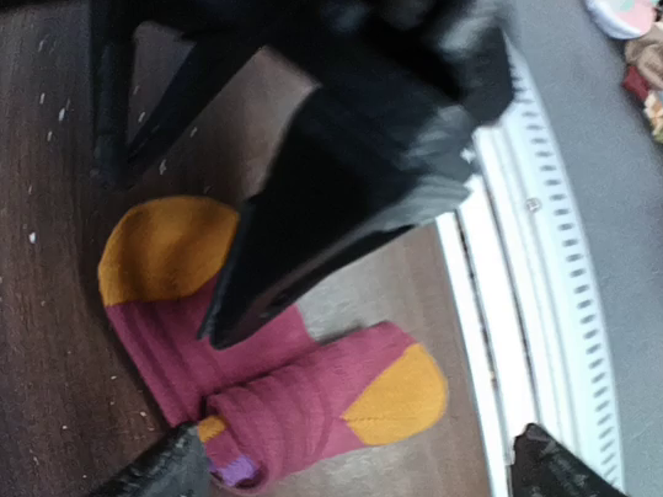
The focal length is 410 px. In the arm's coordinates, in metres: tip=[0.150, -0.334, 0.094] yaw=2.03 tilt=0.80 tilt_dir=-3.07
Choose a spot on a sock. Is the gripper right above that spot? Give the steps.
Sock: at (367, 389)
Where the gripper would land: (306, 421)
Error right in the image ≈ 0.026 m
Error up in the image ≈ 0.012 m
Image right, in the arm's axes = (cos(yaw), sin(yaw)) = (cos(2.03), sin(2.03)) = (-0.443, 0.896)
Image up, in the arm's axes = (-sin(yaw), cos(yaw)) = (-0.896, -0.443)
Move = error right · image right + error up · image up = 0.026 · (-0.443, 0.896) + 0.012 · (-0.896, -0.443) = (-0.022, 0.018) m
Target = tip + move = (0.150, -0.334) + (-0.022, 0.018) = (0.128, -0.316) m
Length of the move = √((-0.022)² + 0.018²) = 0.028 m
Lined up (within 0.02 m)? 0.028 ≥ 0.02, so no
